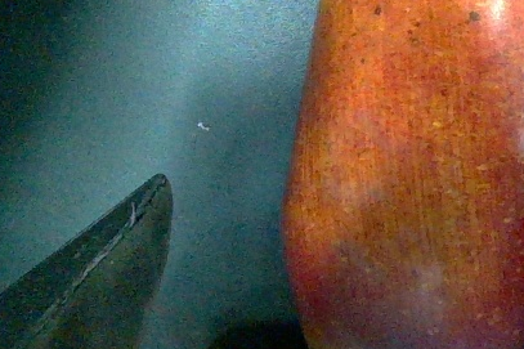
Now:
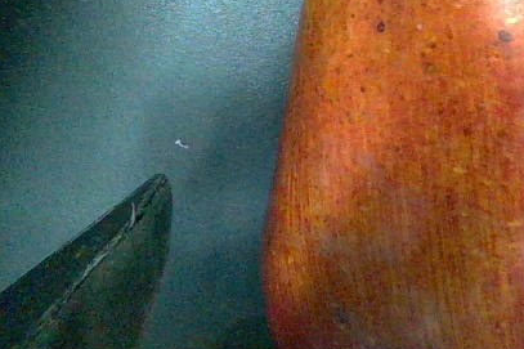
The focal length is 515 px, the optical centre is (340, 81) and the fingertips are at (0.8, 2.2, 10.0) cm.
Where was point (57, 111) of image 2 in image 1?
[93, 96]
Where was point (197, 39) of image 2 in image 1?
[217, 33]
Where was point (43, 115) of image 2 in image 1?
[80, 100]
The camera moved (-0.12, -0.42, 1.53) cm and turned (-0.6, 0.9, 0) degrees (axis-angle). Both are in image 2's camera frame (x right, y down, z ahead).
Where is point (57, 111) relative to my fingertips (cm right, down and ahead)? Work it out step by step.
Match in image 1: (93, 96)
Lens distortion: small
Without the rotation = (93, 96) rotated by (0.6, -0.9, 0) degrees = (83, 91)
Parallax in x = 83 − 57 = 26 px
Pixels from centre = 83 − 340 = -257 px
Depth = (focal length × move right − pixels from centre × move ahead) ÷ parallax = (515 × (-0.12) − (-257) × 1.53) ÷ 26 = (-61.8 − (-393.21)) ÷ 26 = 331.41 ÷ 26 = 12.7 cm
Right of the camera = (x − centre x) × depth ÷ focal length = (57 − 340) × 12.7 ÷ 515 = -7.0 cm
Down from the camera = (y − centre y) × depth ÷ focal length = (111 − 81) × 12.7 ÷ 515 = 0.7 cm
From the fingertips = (right, down, depth) − fingertips = (-7.0, 0.7, 12.7) − (0.8, 2.2, 10.0) = (-7.8, -1.5, 2.7) cm
Is that point where the fingertips would close? no
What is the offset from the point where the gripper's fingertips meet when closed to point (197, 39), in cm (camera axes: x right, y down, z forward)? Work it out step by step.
Match in image 1: (217, 33)
Lens distortion: small
Without the rotation = (217, 33) rotated by (0.6, -0.9, 0) degrees = (208, 27)
Parallax in y = 27 − 39 = -12 px
Pixels from centre = 27 − 81 = -54 px
Depth = (focal length × move down − pixels from centre × move ahead) ÷ parallax = (515 × (-0.42) − (-54) × 1.53) ÷ (-12) = (-216.3 − (-82.62)) ÷ (-12) = -133.68 ÷ (-12) = 11.1 cm
Right of the camera = (x − centre x) × depth ÷ focal length = (197 − 340) × 11.1 ÷ 515 = -3.1 cm
Down from the camera = (y − centre y) × depth ÷ focal length = (39 − 81) × 11.1 ÷ 515 = -0.9 cm
From the fingertips = (right, down, depth) − fingertips = (-3.1, -0.9, 11.1) − (0.8, 2.2, 10.0) = (-3.9, -3.1, 1.1) cm
Is that point where the fingertips would close? no
